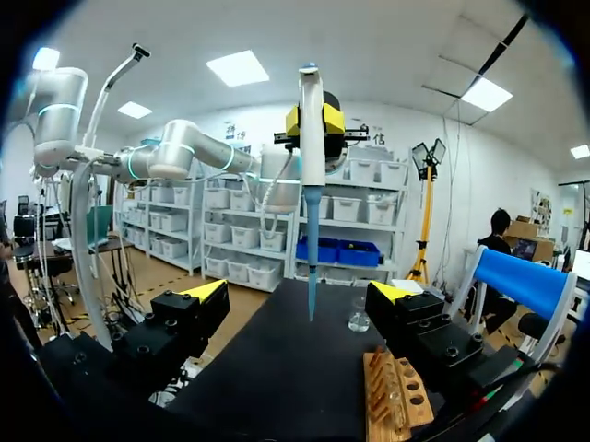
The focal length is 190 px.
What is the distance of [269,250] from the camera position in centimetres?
214.0

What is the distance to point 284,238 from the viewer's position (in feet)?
7.048

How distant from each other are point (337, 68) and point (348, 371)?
7.962 ft

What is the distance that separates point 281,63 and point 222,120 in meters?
1.546

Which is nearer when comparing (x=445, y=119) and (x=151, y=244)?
(x=445, y=119)

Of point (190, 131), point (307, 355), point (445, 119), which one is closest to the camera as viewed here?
point (307, 355)

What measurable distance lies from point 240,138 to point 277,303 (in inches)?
106.12

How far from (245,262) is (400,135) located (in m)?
2.591

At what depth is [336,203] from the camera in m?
1.917

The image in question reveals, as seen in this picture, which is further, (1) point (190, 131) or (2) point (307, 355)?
(1) point (190, 131)

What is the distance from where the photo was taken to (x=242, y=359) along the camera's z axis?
0.306 meters

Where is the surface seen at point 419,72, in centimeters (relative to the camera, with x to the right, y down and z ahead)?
(130.8, -154.3, 136.0)

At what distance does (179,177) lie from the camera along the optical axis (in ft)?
1.632

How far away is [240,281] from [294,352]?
6.469 ft

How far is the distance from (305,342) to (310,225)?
0.363m

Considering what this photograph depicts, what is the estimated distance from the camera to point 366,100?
227.1cm

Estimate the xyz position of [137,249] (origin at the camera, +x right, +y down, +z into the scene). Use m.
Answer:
(-3.108, 0.660, 2.760)

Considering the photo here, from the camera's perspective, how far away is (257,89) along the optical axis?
2.261 metres

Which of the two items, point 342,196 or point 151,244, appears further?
point 151,244

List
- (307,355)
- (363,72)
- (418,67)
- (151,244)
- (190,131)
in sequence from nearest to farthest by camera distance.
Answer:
1. (307,355)
2. (190,131)
3. (418,67)
4. (363,72)
5. (151,244)

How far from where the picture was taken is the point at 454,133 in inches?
79.21

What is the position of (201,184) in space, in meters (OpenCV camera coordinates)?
(-1.348, -0.420, 2.437)

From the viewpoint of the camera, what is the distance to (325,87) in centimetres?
210.7
